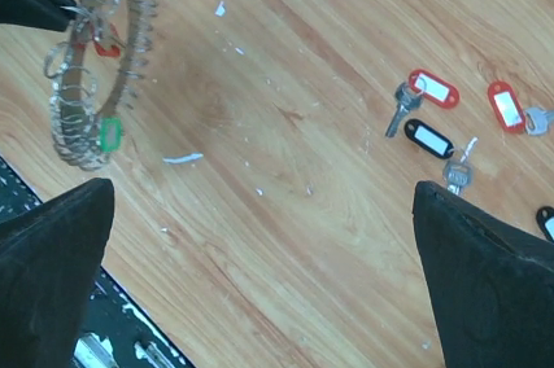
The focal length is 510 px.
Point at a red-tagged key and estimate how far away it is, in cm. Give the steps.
Pixel: (507, 108)
Edge pixels: (495, 82), (518, 132)
Size in pixels = √((518 - 495)² + (132 - 82)²) = 55 px
True size ≈ 4.9 cm
Depth = focal length · true size / size in pixels = 510 · 4.9 / 55 = 45.4 cm
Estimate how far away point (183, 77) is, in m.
0.446
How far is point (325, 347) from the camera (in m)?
0.417
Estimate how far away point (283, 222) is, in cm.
43.1
